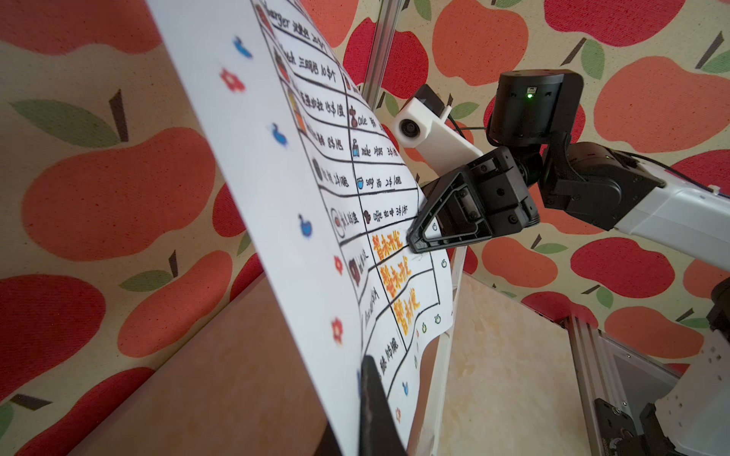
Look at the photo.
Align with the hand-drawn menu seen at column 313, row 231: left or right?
My answer: left.
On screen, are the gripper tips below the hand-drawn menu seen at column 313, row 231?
Yes.
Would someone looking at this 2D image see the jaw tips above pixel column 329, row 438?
Yes.
